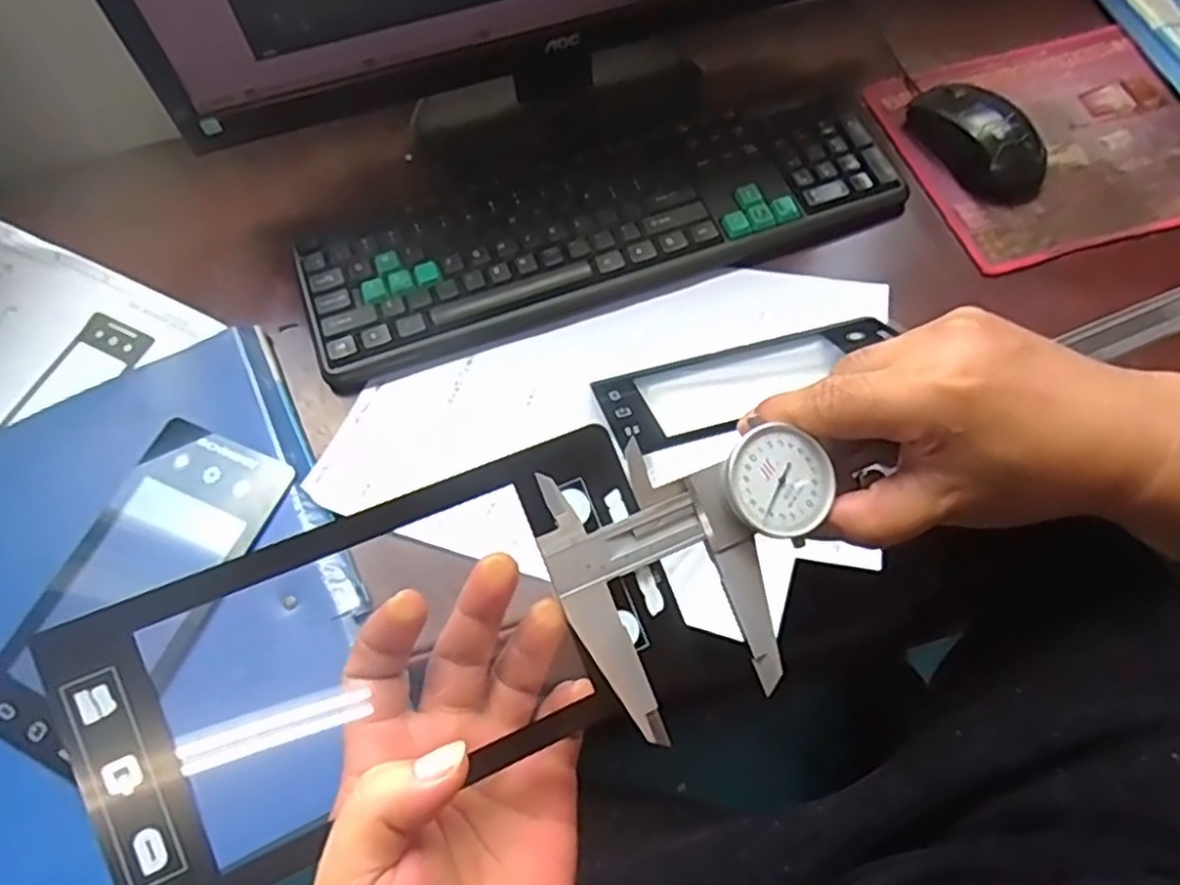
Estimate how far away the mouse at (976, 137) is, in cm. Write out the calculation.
Opposite edges: (931, 88), (1036, 196)
True size ≈ 11.3 cm
Apparent size = √((1036 - 931)² + (196 - 88)²) = 151 px
Focal length ≈ 760 px
Depth = focal length · true size / apparent size = 760 · 11.3 / 151 = 56.9 cm
